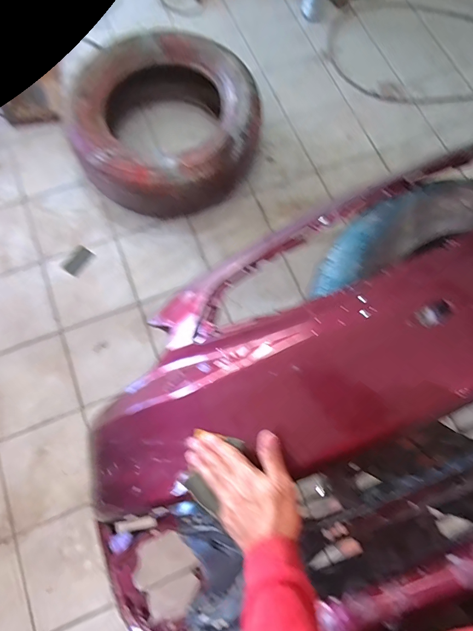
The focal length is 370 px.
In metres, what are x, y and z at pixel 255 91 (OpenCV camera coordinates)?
(0.069, -0.819, 1.363)

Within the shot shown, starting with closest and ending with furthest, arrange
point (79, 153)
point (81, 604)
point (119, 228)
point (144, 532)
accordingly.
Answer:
point (144, 532), point (81, 604), point (79, 153), point (119, 228)

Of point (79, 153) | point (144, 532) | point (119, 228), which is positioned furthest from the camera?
point (119, 228)

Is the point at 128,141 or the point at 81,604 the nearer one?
the point at 81,604

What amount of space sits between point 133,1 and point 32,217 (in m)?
1.21

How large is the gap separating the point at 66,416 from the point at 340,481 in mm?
1056

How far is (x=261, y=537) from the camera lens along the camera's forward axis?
1.386 feet

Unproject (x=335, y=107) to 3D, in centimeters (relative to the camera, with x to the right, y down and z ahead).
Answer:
(45.7, -95.9, 171.3)

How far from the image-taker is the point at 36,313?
53.85 inches

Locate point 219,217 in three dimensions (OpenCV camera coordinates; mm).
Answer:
(-67, -393, 1496)

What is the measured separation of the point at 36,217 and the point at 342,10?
167.7 cm

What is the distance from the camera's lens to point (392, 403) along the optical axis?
75.3cm

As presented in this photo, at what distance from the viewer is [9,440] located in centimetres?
123.4

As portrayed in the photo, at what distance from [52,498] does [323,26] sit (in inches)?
91.35

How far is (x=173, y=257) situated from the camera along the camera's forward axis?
56.91 inches

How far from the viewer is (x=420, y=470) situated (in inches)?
19.47

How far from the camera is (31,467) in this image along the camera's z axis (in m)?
1.22

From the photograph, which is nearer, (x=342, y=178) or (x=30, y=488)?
(x=30, y=488)

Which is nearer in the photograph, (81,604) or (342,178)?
(81,604)

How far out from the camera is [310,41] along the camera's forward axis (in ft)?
5.67

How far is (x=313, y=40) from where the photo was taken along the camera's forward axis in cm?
172.1

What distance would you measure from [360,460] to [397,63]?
1.91 metres

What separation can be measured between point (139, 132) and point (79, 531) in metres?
1.52
